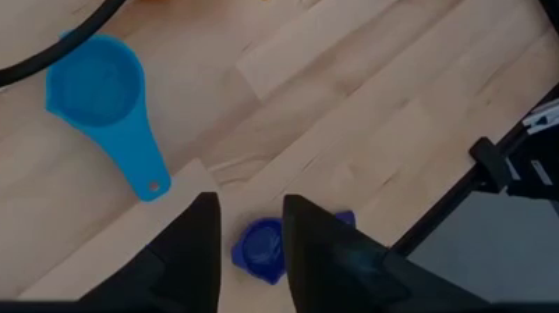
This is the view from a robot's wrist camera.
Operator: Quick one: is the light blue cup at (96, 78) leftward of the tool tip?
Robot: Yes
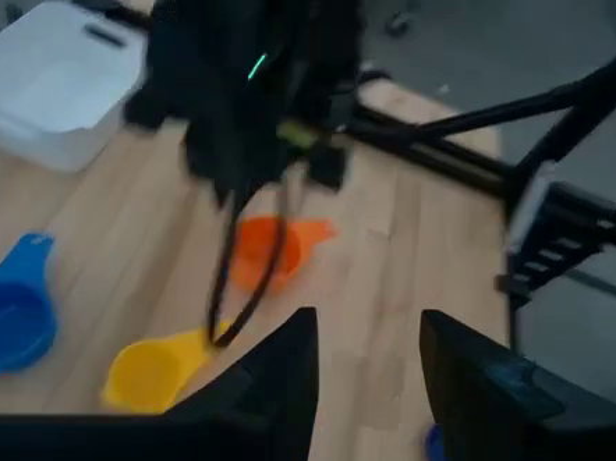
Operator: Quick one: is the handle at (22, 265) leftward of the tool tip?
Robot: Yes
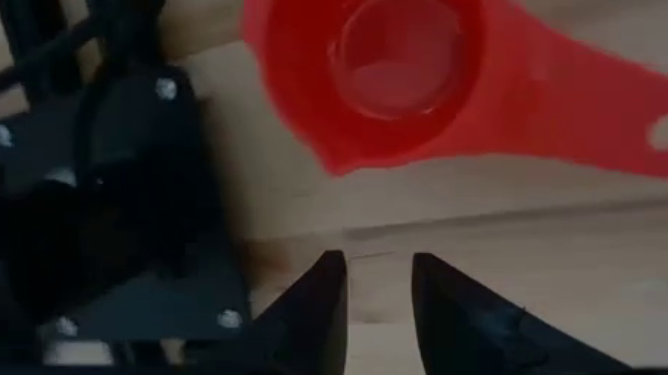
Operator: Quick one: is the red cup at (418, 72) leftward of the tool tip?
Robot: No
